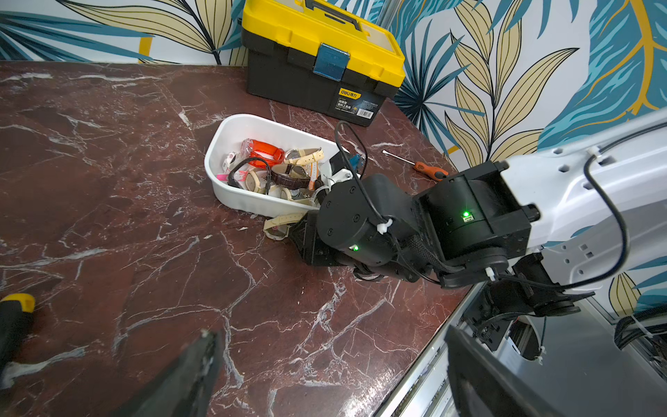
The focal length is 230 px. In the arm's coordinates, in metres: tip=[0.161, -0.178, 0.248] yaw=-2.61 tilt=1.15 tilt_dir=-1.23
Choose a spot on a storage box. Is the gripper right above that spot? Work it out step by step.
Storage box: at (245, 203)
Spot straight below the gripper: (253, 376)
Error right in the image ≈ -0.055 m
Error up in the image ≈ 0.200 m
Image right, in the arm's axes = (cos(yaw), sin(yaw)) = (cos(-2.61), sin(-2.61)) = (-0.862, -0.507)
Image up, in the arm's axes = (-sin(yaw), cos(yaw)) = (0.507, -0.862)
Move = error right × image right + error up × image up = -0.055 × (-0.862, -0.507) + 0.200 × (0.507, -0.862) = (0.149, -0.145) m
Target = tip + move = (0.161, -0.178) + (0.149, -0.145) = (0.310, -0.323) m
Length of the move = √(0.149² + (-0.145)²) = 0.208 m
Lined up (within 0.02 m)? 0.208 ≥ 0.02, so no
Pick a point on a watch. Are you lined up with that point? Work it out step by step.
Watch: at (277, 231)
Spot straight below the gripper: (253, 376)
Error right in the image ≈ 0.001 m
Error up in the image ≈ 0.187 m
Image right, in the arm's axes = (cos(yaw), sin(yaw)) = (cos(-2.61), sin(-2.61)) = (-0.862, -0.507)
Image up, in the arm's axes = (-sin(yaw), cos(yaw)) = (0.507, -0.862)
Move = error right × image right + error up × image up = 0.001 × (-0.862, -0.507) + 0.187 × (0.507, -0.862) = (0.094, -0.162) m
Target = tip + move = (0.161, -0.178) + (0.094, -0.162) = (0.255, -0.340) m
Length of the move = √(0.094² + (-0.162)²) = 0.187 m
Lined up (within 0.02 m)? 0.187 ≥ 0.02, so no
